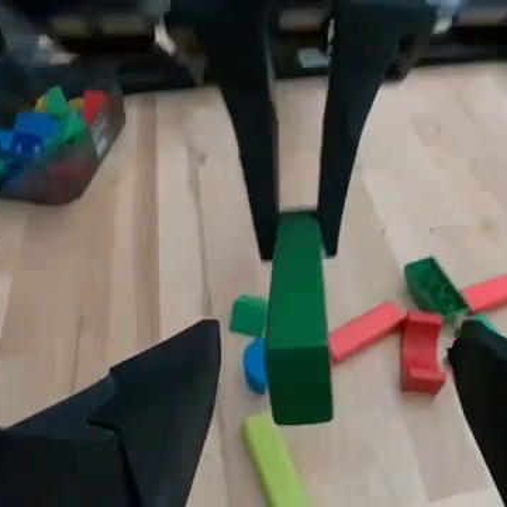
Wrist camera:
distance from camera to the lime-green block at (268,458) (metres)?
Estimated at 0.332 m.
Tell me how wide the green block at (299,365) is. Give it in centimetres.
Looks like 1.3 cm.
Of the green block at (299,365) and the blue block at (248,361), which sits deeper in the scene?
The blue block is more distant.
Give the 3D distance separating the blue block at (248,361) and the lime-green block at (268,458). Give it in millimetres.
Looks like 75 mm.
